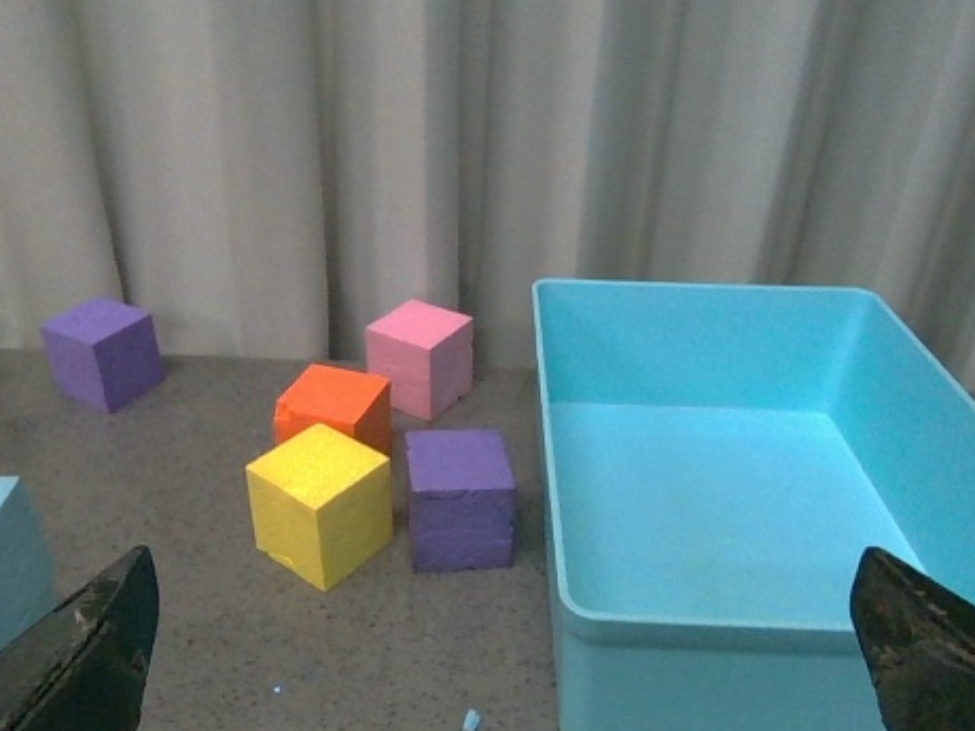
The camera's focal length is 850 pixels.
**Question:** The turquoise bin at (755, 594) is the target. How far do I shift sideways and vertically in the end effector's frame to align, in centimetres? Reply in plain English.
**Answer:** In the gripper frame, pointing the fingers straight at the turquoise bin at (755, 594) calls for a shift of 18.0 cm right and 27.0 cm down.

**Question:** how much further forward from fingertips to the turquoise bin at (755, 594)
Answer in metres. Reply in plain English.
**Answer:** Moving straight along its axis, the tool tip reaches the level of the turquoise bin at (755, 594) after 0.273 m.

